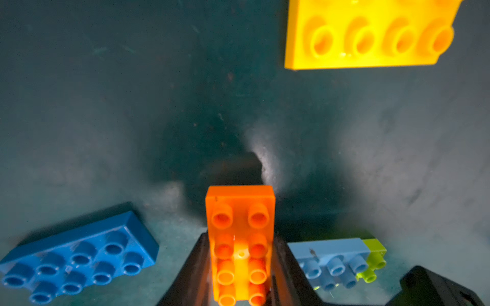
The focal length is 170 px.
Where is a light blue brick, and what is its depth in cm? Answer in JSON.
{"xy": [328, 254], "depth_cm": 10.7}
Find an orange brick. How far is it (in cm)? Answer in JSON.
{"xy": [239, 206], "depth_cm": 7.7}
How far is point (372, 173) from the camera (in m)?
0.106
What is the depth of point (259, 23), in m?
0.065
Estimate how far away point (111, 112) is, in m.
0.070
